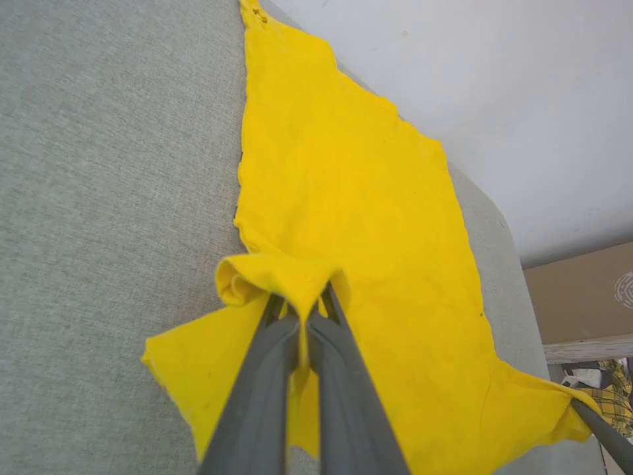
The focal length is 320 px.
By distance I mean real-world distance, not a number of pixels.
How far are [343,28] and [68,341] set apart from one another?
1.827 ft

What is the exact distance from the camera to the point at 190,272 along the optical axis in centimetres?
17.9

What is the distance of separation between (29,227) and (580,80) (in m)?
0.782

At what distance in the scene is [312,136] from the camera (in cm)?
27.5

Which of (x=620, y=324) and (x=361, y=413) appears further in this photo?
(x=620, y=324)

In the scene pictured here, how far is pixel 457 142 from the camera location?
0.704m

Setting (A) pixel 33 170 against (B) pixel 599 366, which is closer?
(A) pixel 33 170

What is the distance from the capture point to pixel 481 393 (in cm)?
32.6

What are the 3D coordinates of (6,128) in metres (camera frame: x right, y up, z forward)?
(-0.142, 0.050, 0.141)

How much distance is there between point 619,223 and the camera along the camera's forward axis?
91.6 centimetres

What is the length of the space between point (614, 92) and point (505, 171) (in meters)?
0.247

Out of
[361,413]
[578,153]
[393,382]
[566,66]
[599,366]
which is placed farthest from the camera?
[599,366]

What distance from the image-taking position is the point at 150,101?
191 millimetres

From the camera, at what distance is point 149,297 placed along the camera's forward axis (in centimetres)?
16.3

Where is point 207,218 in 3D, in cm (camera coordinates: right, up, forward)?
(-6.5, 1.1, 19.2)

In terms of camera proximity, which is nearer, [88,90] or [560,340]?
[88,90]

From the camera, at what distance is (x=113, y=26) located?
0.193 m

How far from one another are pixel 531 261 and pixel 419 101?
2.727 feet

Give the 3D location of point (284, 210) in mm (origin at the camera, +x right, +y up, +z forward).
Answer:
(-22, 19, 219)

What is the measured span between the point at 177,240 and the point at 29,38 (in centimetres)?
13.0

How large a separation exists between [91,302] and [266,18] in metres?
0.287

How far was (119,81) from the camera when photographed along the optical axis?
7.19 inches

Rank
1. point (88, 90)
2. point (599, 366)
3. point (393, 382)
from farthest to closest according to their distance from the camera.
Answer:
point (599, 366) > point (393, 382) > point (88, 90)
